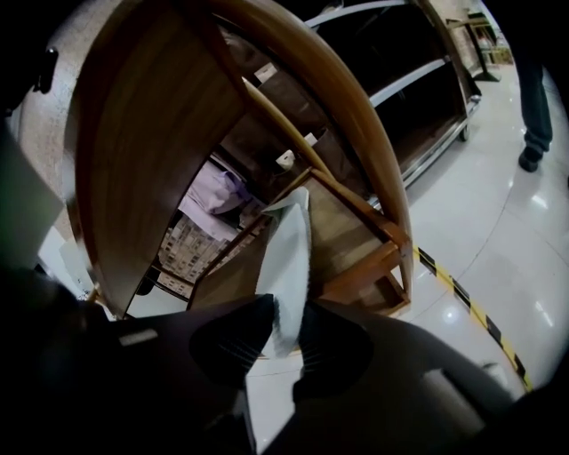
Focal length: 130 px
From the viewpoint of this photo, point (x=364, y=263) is 10.1 centimetres away.
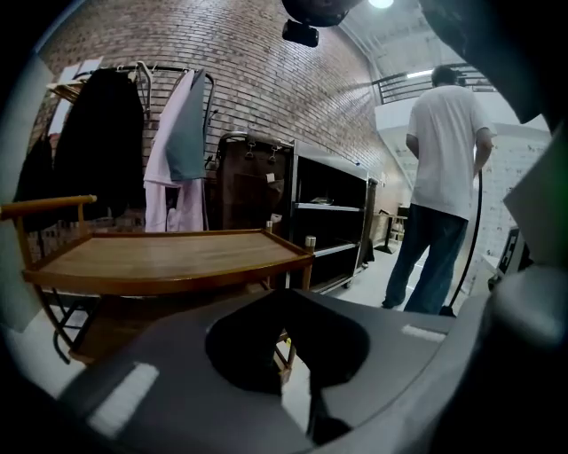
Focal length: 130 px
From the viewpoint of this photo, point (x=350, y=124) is 157.9 centimetres away.
